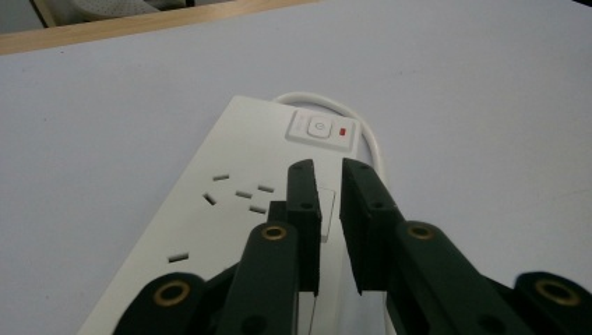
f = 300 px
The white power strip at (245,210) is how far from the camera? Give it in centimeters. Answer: About 13.8 centimeters
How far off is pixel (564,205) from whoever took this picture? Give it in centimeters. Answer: About 18.7 centimeters
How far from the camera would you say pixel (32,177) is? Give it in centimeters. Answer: About 17.2 centimeters
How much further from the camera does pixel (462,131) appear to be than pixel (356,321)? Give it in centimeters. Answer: About 9.6 centimeters
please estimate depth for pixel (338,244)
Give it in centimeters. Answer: About 13.0 centimeters
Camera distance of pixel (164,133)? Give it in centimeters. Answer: About 20.4 centimeters
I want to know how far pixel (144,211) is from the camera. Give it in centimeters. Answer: About 16.3 centimeters
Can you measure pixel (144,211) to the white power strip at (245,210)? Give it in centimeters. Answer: About 6.4 centimeters
